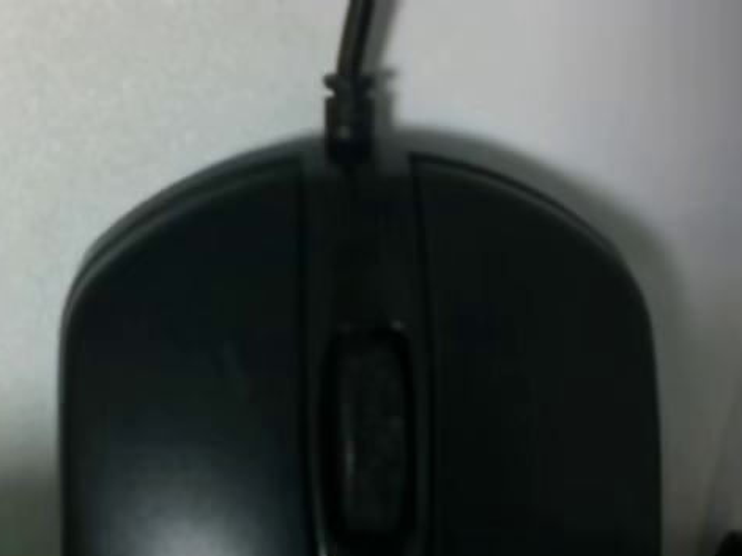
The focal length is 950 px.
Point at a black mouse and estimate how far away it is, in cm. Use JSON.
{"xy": [361, 455], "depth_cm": 9.1}
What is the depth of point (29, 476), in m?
0.113
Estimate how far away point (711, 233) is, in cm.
10.6
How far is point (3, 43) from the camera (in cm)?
9.7
